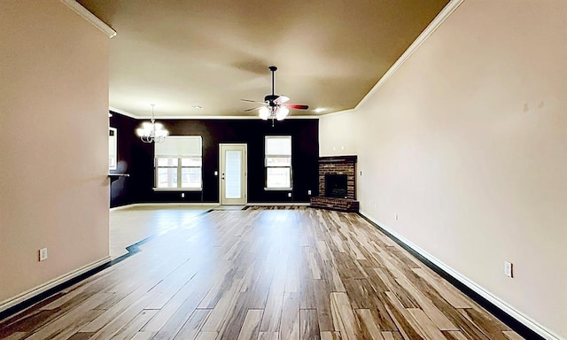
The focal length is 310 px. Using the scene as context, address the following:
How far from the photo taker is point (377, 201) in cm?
662

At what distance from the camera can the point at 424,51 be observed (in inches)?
161

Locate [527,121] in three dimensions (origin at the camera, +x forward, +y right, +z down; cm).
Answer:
(219, 171, -34)

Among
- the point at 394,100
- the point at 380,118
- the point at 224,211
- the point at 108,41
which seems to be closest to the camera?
the point at 108,41

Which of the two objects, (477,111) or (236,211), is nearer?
(477,111)

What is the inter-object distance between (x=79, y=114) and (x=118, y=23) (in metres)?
1.27

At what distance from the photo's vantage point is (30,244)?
274 cm

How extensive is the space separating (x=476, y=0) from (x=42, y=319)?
448 centimetres

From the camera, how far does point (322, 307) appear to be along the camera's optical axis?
2541 millimetres

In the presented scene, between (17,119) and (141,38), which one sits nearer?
(17,119)

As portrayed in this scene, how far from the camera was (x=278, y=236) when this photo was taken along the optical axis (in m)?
5.35

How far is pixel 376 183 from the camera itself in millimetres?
6680

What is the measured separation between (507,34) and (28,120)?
4.01 metres

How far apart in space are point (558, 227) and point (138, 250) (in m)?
4.62

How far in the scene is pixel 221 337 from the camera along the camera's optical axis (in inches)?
81.7

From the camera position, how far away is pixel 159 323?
228 centimetres

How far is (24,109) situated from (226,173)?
25.5ft

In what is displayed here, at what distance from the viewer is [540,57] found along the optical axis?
6.77 ft

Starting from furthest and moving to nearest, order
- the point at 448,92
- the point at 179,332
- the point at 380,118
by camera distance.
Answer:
1. the point at 380,118
2. the point at 448,92
3. the point at 179,332

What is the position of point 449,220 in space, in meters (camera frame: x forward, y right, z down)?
(3.36, 1.78, 0.54)

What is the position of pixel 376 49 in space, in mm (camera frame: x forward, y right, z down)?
(4609, 1362, -1780)

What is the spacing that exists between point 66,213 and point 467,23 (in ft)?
14.4

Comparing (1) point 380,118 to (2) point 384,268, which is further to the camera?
(1) point 380,118
